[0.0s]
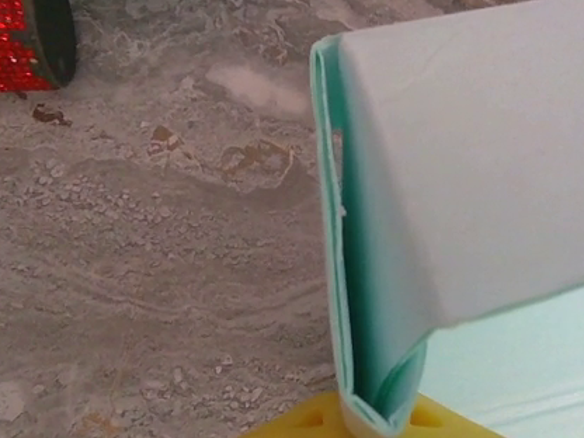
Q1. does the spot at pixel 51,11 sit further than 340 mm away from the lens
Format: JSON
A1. {"estimate": false}

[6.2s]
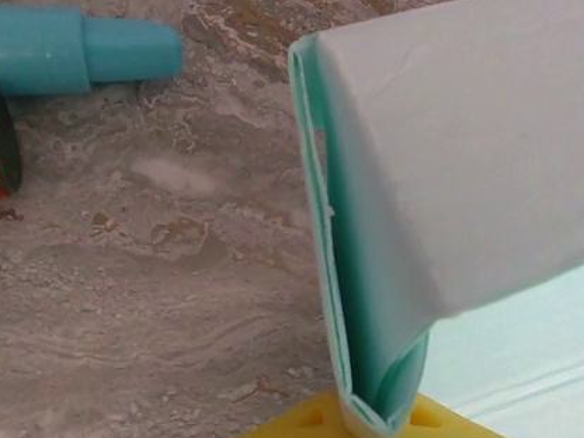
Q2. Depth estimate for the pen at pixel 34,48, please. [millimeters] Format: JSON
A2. {"estimate_mm": 208}

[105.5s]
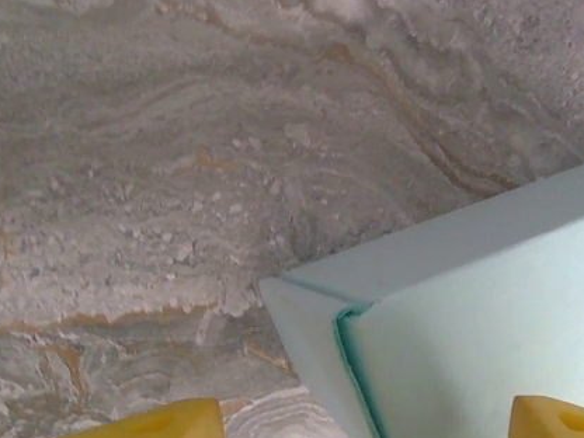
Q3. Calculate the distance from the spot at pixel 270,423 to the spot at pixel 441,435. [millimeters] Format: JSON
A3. {"estimate_mm": 112}

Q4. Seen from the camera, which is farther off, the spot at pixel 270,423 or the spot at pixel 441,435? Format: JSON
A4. {"estimate": "spot at pixel 270,423"}

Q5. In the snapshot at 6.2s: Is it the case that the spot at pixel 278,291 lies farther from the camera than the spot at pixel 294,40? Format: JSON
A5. {"estimate": false}

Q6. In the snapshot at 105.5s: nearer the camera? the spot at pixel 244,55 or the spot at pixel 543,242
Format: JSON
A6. {"estimate": "spot at pixel 543,242"}

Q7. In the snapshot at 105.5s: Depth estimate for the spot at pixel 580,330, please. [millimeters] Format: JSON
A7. {"estimate_mm": 99}

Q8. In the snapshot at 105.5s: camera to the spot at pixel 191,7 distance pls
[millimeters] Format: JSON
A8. {"estimate_mm": 194}

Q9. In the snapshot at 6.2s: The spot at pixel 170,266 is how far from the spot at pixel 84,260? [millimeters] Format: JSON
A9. {"estimate_mm": 31}

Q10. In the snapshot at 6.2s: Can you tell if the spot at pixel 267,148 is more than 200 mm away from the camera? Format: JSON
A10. {"estimate": true}

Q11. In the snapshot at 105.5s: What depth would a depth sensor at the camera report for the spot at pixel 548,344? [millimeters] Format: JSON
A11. {"estimate_mm": 98}

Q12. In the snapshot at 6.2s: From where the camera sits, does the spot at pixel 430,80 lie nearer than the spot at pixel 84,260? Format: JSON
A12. {"estimate": true}

